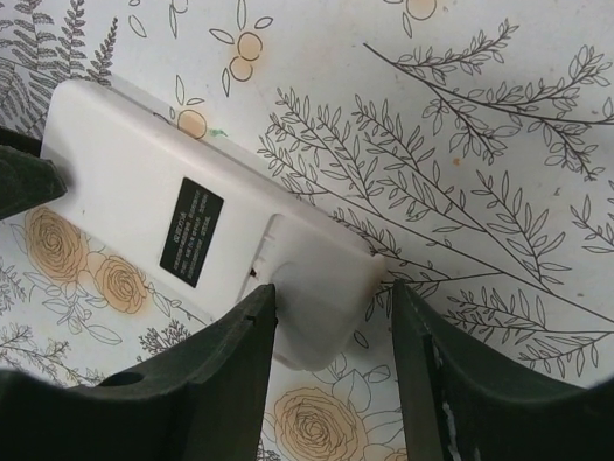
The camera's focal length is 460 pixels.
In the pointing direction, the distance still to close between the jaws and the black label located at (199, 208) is 25 mm.
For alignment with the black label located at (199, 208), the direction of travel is left.
